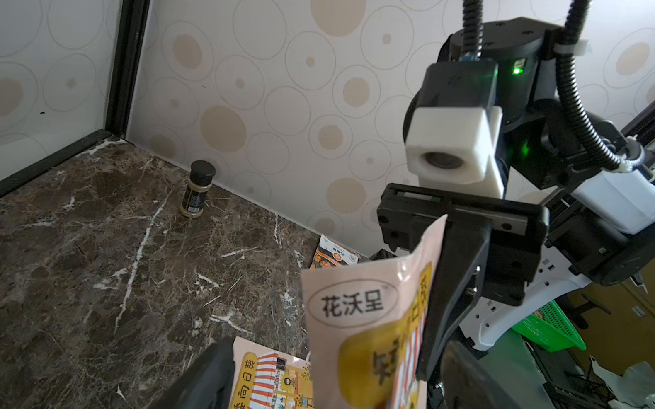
<question>What distance separates point 85,320 from the camera in cm? Format: JSON</question>
<answer>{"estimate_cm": 35.6}</answer>
<question>How far does the camera sit from point 454,254 in cm? Format: JSON</question>
<answer>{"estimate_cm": 15.8}</answer>
<question>Could you check if point 355,128 is closer to the camera than 96 cm? Format: JSON</question>
<answer>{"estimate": true}</answer>
<question>How much farther from the camera is point 77,49 than point 256,394 in cm? Format: JSON</question>
<answer>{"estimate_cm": 8.0}</answer>
<question>Compute the depth of point 573,119 in camera coordinates. (in cm) Format: JSON</question>
<answer>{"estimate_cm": 19.1}</answer>
<question>Say how far point 573,119 is from point 256,394. (in cm) Format: JSON</question>
<answer>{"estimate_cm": 45.2}</answer>
<question>So how far is point 77,49 from point 355,128 in cm? Format: JSON</question>
<answer>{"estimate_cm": 52.0}</answer>
